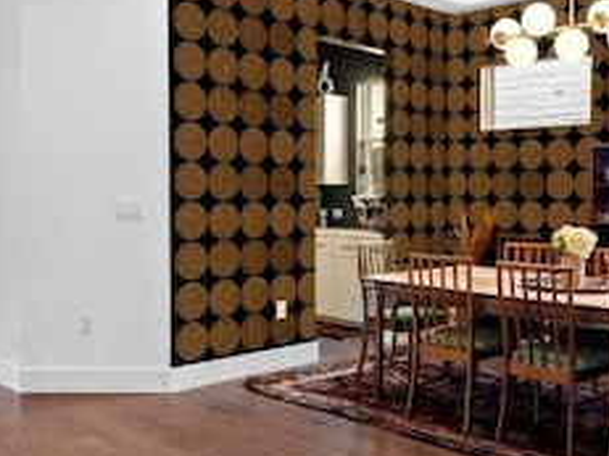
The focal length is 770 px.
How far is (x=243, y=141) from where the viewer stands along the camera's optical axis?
5.06 m

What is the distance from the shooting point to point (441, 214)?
6719 millimetres

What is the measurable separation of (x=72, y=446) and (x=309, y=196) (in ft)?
7.88

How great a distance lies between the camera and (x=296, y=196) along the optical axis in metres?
5.37

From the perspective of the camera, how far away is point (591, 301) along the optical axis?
3490 millimetres

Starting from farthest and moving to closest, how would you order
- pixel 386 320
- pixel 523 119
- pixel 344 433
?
pixel 523 119 → pixel 386 320 → pixel 344 433

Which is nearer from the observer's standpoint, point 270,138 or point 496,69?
point 270,138

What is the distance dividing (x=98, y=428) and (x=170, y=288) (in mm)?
1002

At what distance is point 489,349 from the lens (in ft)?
12.9

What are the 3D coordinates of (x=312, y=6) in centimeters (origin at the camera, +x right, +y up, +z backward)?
(6, 159, -544)

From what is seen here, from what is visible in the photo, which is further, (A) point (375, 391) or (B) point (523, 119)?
(B) point (523, 119)

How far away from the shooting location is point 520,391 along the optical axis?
15.1 feet

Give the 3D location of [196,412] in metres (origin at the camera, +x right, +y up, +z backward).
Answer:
(-0.58, -0.99, -4.26)

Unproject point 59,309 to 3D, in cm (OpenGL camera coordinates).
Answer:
(-146, -48, -472)

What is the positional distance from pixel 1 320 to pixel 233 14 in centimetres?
243

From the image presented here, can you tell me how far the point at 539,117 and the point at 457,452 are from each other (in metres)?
3.33

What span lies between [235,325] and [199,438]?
50.7 inches

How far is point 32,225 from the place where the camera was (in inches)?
184

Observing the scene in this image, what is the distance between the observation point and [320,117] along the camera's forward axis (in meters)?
6.92

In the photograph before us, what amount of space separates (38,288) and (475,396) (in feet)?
8.73

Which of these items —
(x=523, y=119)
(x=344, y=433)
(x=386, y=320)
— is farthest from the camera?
(x=523, y=119)

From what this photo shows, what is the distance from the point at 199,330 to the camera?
191 inches
